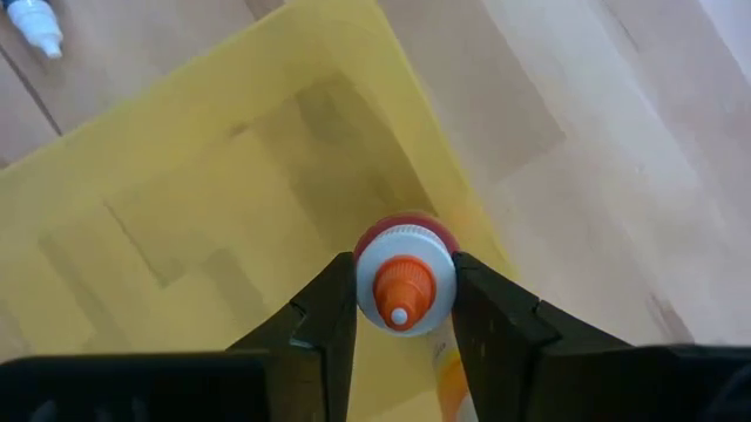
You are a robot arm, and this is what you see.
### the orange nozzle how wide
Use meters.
About 0.017 m.

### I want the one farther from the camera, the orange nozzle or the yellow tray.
Farther: the yellow tray

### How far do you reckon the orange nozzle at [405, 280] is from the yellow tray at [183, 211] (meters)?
Close to 0.155 m.

